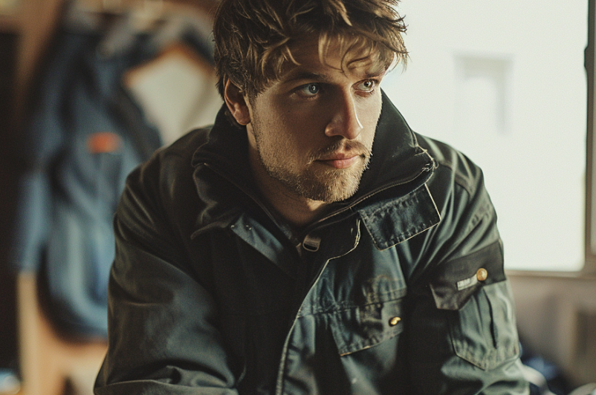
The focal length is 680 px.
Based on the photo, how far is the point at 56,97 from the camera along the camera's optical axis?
2.22 meters

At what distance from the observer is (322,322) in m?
0.97

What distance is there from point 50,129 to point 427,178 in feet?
5.20

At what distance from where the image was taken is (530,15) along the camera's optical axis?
6.70ft

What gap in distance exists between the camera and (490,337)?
97 cm

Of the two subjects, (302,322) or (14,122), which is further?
(14,122)

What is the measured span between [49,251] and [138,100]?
586 millimetres

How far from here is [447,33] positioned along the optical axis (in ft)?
6.80

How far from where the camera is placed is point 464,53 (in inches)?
83.2

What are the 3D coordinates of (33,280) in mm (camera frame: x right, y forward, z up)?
(-835, 2158, -262)

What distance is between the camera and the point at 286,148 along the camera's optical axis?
974 mm

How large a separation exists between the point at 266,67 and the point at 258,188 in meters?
0.18

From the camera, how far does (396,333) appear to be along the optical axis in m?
0.99

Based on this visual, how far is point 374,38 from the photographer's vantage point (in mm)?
940

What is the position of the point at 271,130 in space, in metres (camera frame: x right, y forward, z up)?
(-0.04, 0.99, 0.10)

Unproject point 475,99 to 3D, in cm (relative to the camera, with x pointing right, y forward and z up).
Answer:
(56, 216, 31)

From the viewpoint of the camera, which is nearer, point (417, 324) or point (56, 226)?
point (417, 324)

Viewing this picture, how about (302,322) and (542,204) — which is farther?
(542,204)

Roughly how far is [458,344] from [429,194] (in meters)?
0.21

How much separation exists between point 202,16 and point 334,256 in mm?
1762

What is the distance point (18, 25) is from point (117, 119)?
42cm
